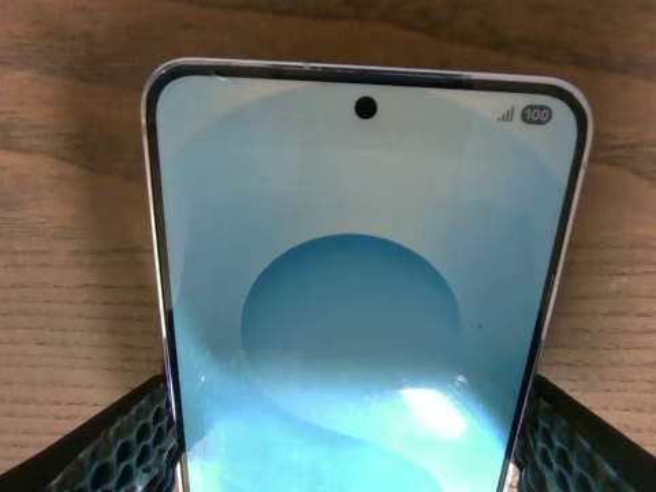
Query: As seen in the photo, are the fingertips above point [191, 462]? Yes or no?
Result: yes
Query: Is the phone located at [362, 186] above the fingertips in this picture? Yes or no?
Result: yes
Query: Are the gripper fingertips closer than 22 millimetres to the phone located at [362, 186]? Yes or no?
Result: no
